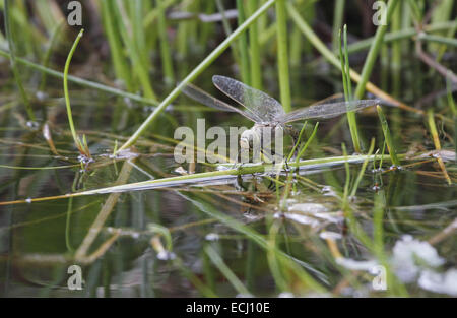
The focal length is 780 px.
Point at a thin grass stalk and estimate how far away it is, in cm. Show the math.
Position in the image: (349, 96)
Opposite edges: (344, 25), (355, 151)
Apparent size = √((355 − 344)² + (151 − 25)²) = 126 px
Physical size ≈ 5.9 cm
Depth = focal length × physical size ÷ apparent size = 780 × 5.9 ÷ 126 = 36.5 cm
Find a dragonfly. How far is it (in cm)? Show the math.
Position in the image: (267, 108)
Opposite edges: (182, 89), (379, 102)
Apparent size = √((379 − 182)² + (102 − 89)²) = 197 px
Physical size ≈ 9.5 cm
Depth = focal length × physical size ÷ apparent size = 780 × 9.5 ÷ 197 = 37.6 cm
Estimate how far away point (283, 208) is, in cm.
31.1
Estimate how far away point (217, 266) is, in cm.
28.0
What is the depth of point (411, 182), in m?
0.341
